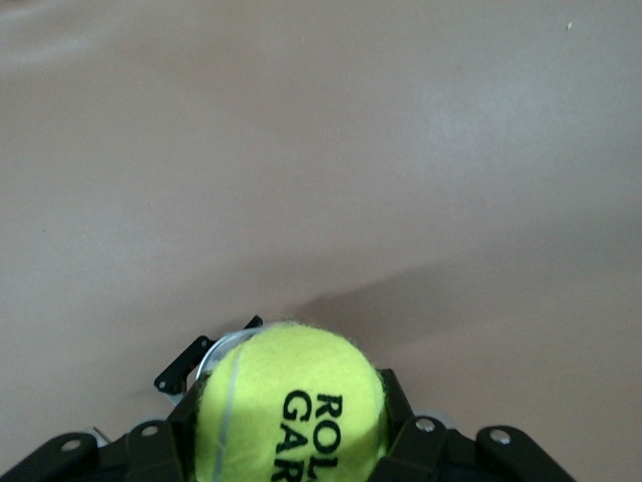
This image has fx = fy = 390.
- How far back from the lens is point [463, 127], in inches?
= 16.1
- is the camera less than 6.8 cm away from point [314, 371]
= no
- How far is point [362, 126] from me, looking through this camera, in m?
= 0.421
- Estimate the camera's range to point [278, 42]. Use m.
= 0.421
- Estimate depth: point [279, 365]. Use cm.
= 12.1
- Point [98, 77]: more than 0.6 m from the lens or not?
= no
